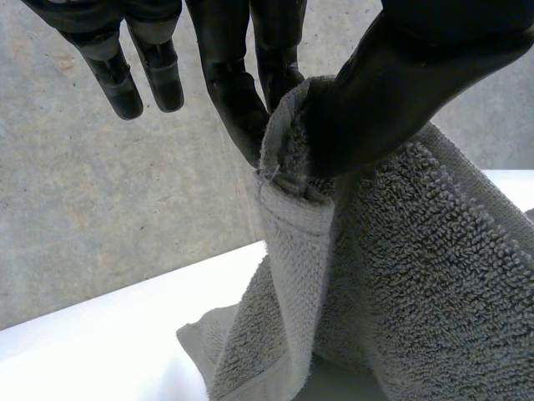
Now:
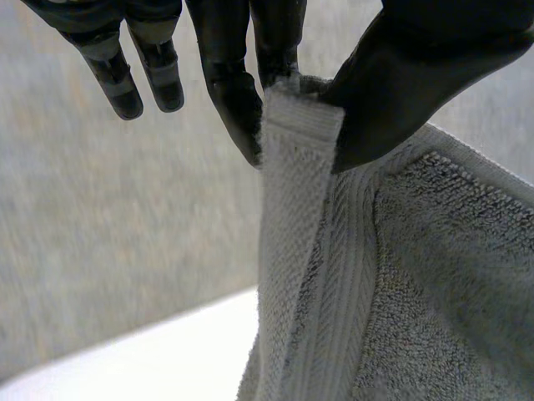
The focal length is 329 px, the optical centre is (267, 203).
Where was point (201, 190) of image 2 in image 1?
[158, 155]
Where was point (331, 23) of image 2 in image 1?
out of view
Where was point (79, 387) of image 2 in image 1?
[22, 349]
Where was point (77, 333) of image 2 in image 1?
[29, 300]
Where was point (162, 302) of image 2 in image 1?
[119, 269]
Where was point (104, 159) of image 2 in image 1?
[53, 120]
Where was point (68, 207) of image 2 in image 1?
[14, 169]
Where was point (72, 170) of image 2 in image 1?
[17, 130]
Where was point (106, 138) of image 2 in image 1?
[54, 98]
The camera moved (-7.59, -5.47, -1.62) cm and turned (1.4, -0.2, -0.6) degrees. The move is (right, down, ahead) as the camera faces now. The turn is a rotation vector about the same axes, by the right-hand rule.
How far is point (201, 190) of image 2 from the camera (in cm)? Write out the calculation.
Same point in image 1: (158, 155)
Lens distortion: small
With the camera's turn undone = (158, 155) rotated by (-1.4, 0.2, 0.6) degrees = (160, 162)
Parallax in x = 160 - 201 = -41 px
Pixels from centre = 160 - 267 = -107 px
Depth = (focal length × move right - pixels from centre × move ahead) / parallax = (329 × (-7.59) - (-107) × (-1.62)) / (-41) = (-2497.11 - 173.34) / (-41) = -2670.45 / (-41) = 65.1 cm
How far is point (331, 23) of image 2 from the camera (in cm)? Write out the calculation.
Same point in image 1: out of view, so can't triangulate
Depth ≈ 71.8 cm
